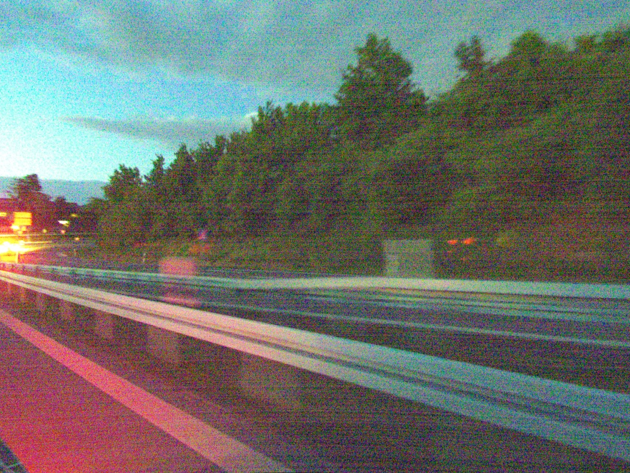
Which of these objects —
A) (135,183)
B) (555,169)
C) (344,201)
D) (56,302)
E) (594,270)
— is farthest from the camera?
(135,183)

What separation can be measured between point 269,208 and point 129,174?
3759 centimetres

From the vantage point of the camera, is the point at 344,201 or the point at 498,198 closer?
the point at 498,198

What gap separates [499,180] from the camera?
20684 millimetres

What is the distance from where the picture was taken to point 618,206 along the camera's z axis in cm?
1754

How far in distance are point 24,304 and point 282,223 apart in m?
22.6

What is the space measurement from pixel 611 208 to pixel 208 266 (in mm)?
23505

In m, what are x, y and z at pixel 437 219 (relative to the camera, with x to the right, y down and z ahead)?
(7.19, -0.97, 23.67)

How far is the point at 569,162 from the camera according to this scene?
22.3 meters

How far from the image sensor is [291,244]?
28.3m

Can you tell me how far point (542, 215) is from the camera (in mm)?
20155

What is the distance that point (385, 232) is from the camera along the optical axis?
24807mm

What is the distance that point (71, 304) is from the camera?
10002 millimetres

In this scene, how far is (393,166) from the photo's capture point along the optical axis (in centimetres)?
2512

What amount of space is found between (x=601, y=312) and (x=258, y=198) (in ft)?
113

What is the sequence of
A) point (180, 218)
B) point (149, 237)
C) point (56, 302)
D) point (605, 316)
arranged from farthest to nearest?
point (149, 237) → point (180, 218) → point (56, 302) → point (605, 316)

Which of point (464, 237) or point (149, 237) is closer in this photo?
point (464, 237)

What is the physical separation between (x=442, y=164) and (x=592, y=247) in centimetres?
1032

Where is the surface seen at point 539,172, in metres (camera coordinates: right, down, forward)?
(12.19, -3.39, 22.12)

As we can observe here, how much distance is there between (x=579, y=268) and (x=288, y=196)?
19344 mm

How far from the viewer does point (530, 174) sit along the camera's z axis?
839 inches

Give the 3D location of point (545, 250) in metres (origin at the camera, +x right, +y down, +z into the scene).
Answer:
(10.41, 0.59, 18.42)

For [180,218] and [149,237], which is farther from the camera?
[149,237]
